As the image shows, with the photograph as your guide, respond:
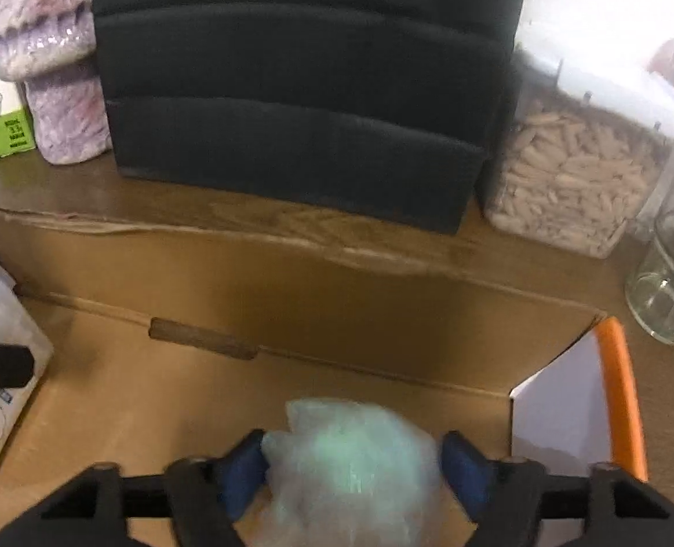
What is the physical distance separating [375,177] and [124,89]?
0.181m

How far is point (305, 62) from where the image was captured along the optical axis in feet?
0.713

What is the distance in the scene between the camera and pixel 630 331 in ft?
0.715

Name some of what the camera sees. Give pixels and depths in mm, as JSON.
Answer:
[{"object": "crumpled iridescent plastic bag", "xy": [356, 469], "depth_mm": 100}]

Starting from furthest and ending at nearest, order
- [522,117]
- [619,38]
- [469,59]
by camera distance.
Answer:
1. [619,38]
2. [522,117]
3. [469,59]

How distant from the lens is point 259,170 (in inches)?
10.72

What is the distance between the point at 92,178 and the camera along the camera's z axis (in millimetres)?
304

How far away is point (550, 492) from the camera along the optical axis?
0.077 meters

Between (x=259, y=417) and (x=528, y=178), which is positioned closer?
(x=259, y=417)

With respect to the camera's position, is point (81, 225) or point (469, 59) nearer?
point (81, 225)

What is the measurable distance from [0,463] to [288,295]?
166 mm

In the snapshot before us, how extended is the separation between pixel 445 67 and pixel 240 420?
19.3 cm

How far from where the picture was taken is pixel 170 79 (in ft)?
0.792

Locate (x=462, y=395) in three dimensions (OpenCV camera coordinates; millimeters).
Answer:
(56, 54, 183)

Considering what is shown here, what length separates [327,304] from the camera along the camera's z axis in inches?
6.38

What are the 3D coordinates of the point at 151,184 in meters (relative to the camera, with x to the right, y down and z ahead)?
(-0.137, -0.070, 0.296)

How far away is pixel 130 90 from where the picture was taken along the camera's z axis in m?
0.250

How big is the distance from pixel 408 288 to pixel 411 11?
138 mm
